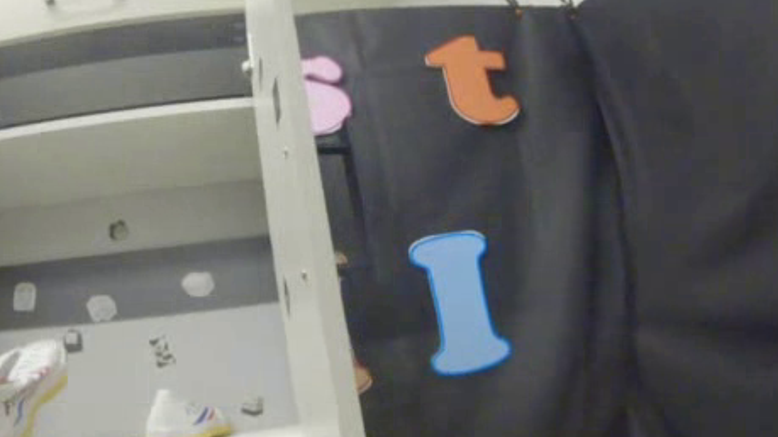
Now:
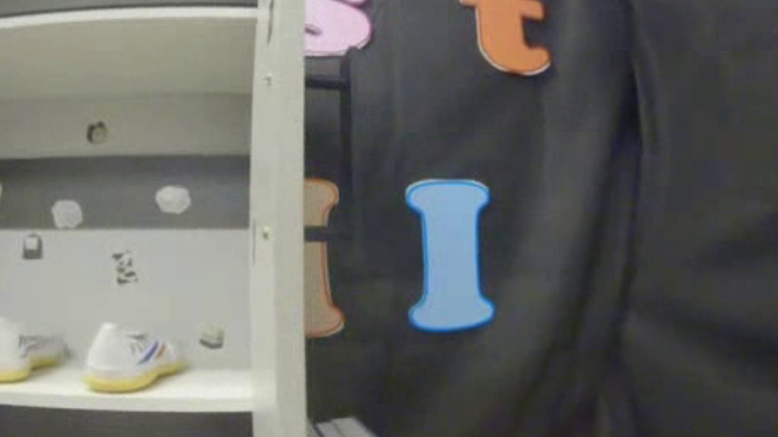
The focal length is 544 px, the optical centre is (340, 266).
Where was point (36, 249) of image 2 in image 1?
[76, 343]
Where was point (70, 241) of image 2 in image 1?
[107, 332]
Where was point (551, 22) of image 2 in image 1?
[513, 70]
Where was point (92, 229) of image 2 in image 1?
[126, 319]
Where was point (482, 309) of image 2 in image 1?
[499, 347]
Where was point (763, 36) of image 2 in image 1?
[705, 44]
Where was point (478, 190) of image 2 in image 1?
[475, 238]
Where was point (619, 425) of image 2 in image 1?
[652, 435]
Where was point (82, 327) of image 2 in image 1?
[132, 409]
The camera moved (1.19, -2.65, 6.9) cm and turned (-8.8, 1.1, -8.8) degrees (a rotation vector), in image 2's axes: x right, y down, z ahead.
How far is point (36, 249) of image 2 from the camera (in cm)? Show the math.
In image 1: (76, 343)
Lens distortion: too large to triangulate
Estimated depth ≈ 73.0 cm
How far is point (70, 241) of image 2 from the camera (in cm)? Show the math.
In image 1: (107, 332)
Lens distortion: too large to triangulate
Estimated depth ≈ 74.4 cm
